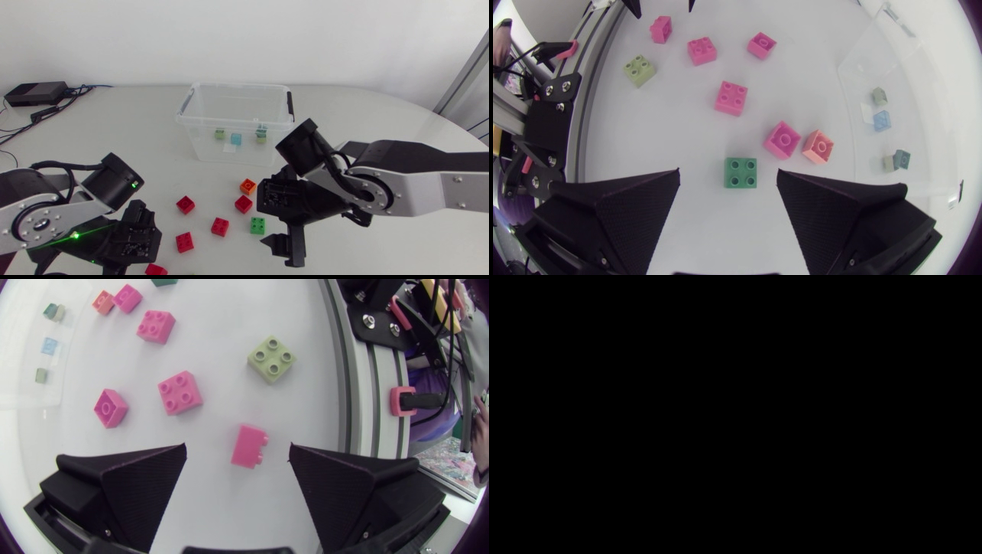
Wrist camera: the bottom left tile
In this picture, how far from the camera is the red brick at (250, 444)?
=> Its depth is about 12.9 cm.
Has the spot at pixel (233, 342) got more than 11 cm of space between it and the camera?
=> Yes.
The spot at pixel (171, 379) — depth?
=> The depth is 14.6 cm.
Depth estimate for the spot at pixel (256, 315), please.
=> Around 16.4 cm.
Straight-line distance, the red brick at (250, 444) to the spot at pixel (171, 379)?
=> Approximately 8.9 cm.
